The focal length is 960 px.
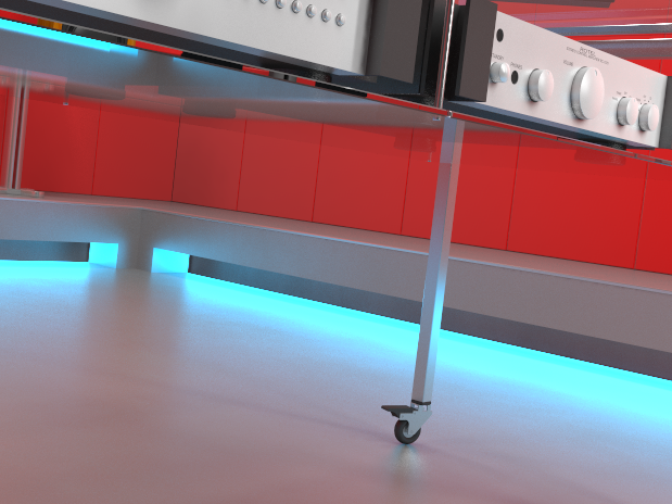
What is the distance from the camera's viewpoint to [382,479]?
1.42m

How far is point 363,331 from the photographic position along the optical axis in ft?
9.45

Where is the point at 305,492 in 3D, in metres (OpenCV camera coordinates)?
(-0.04, 0.33, 1.32)

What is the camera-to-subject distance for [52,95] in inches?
35.8

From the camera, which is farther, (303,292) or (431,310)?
(303,292)

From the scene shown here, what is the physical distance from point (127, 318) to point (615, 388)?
1276 mm

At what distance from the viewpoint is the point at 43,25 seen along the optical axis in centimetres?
44

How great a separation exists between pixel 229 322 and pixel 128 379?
899 millimetres

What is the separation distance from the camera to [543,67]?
844 millimetres

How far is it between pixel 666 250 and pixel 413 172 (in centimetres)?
109

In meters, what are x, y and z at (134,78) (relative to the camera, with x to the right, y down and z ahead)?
(-0.14, -0.12, 0.65)

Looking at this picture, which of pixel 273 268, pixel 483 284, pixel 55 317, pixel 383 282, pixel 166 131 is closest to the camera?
pixel 55 317

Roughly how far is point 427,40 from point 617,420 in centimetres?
148

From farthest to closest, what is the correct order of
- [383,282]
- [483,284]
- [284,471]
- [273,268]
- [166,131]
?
[166,131] → [273,268] → [383,282] → [483,284] → [284,471]

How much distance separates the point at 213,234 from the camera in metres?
3.58

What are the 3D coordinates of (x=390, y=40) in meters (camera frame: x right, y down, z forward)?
(0.04, -0.15, 0.66)

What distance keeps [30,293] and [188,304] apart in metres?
0.48

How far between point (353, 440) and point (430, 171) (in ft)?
7.91

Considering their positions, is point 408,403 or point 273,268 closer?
point 408,403

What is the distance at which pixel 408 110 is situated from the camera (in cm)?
67

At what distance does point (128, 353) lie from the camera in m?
2.12

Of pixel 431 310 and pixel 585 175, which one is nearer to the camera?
pixel 431 310

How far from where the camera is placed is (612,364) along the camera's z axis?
109 inches
